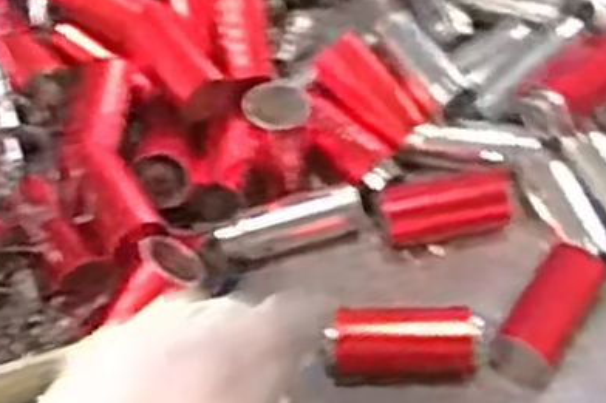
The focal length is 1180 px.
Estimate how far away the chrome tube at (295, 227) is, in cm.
57.6
